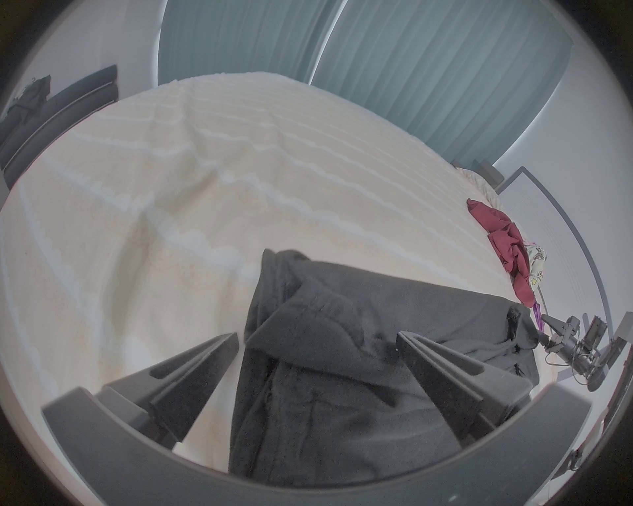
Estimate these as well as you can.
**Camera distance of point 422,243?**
20.5cm

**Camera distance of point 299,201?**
16.1cm

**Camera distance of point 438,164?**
63.0cm

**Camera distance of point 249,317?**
9.1cm

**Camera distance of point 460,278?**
20.2cm

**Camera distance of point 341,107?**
54.1cm

